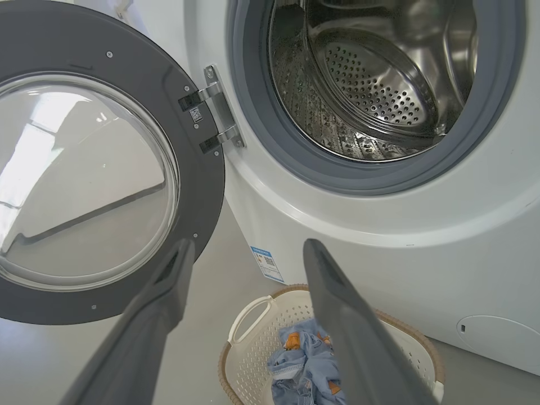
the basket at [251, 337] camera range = 0.448 m
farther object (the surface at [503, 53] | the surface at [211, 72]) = the surface at [211, 72]
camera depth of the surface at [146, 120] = 0.352 m
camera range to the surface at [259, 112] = 0.402 m
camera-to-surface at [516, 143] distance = 0.253 m
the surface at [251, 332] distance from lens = 0.449 m
